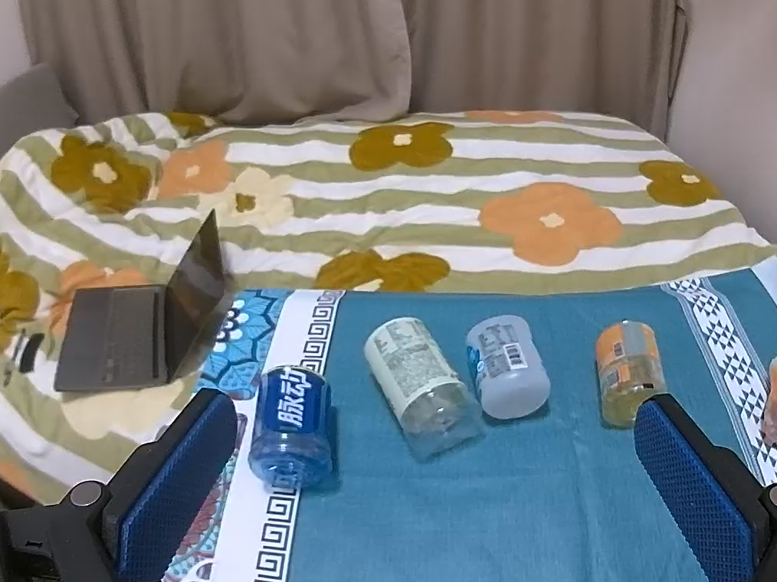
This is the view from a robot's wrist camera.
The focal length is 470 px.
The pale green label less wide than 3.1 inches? yes
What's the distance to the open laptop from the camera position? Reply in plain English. The open laptop has a depth from the camera of 29.8 inches.
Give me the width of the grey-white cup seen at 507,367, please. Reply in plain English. For the grey-white cup seen at 507,367, the width is 2.3 inches.
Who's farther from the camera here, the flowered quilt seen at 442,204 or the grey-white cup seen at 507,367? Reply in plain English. Seen from the camera, of the flowered quilt and the grey-white cup seen at 507,367 the further one is the flowered quilt.
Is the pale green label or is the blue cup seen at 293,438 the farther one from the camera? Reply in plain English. Checking the pale green label against the blue cup seen at 293,438, the farther from the camera turns out to be the pale green label.
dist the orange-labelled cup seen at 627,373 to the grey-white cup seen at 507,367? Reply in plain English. The 3D distance between the orange-labelled cup seen at 627,373 and the grey-white cup seen at 507,367 comes to 4.0 inches.
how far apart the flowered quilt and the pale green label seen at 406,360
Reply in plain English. Going straight from the flowered quilt to the pale green label covers 25.7 inches.
